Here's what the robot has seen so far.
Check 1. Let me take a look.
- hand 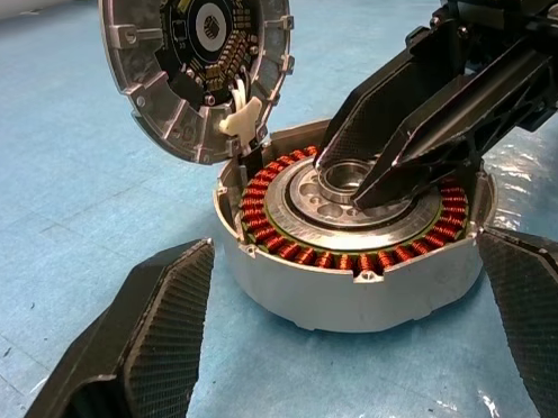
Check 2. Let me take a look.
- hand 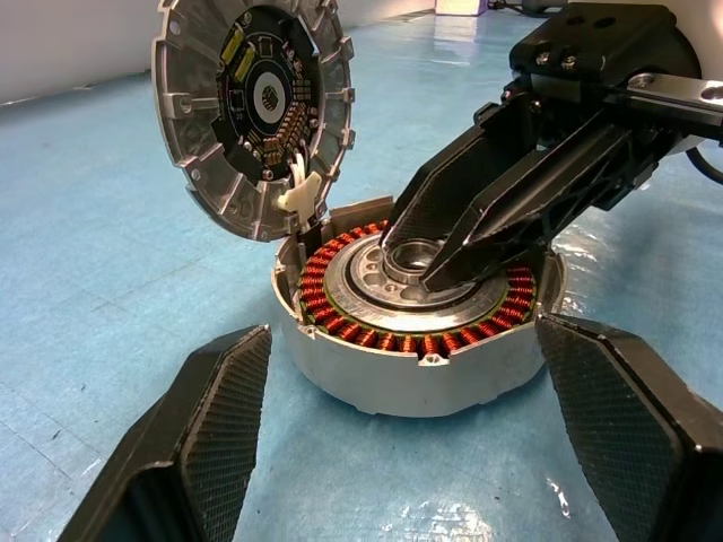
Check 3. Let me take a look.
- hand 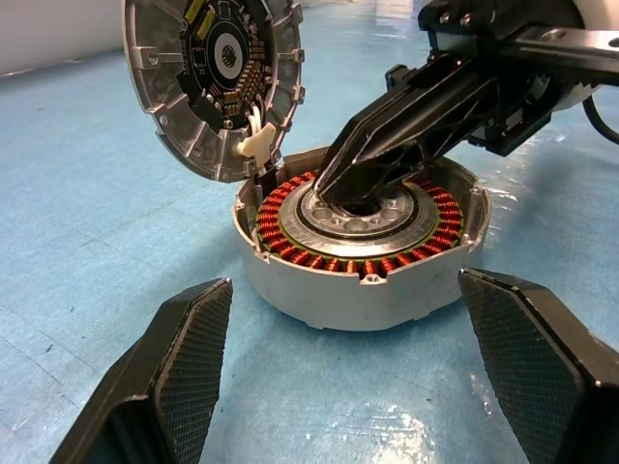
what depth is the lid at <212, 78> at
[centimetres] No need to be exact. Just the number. 13
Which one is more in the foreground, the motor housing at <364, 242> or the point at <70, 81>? motor housing at <364, 242>
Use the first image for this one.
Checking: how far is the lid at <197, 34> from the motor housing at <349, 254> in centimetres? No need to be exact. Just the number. 8
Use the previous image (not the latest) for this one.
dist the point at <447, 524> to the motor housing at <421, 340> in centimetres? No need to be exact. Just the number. 5
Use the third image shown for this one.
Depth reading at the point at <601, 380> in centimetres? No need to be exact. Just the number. 6
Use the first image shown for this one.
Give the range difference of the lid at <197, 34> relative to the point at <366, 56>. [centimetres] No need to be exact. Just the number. -17
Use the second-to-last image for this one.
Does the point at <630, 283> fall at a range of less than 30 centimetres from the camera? Yes
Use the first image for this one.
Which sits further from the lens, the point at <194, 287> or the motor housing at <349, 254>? motor housing at <349, 254>
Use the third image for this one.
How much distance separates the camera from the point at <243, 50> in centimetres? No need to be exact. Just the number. 14
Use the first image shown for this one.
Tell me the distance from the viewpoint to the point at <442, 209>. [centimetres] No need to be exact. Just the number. 13
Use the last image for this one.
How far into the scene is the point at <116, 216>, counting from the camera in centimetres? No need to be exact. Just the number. 19
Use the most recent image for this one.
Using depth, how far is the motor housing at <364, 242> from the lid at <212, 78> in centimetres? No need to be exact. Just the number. 8
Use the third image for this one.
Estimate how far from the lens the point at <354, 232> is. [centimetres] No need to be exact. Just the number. 13
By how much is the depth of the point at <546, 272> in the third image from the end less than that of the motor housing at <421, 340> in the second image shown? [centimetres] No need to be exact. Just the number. 5
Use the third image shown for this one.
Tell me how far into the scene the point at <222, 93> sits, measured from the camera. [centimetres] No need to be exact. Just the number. 13
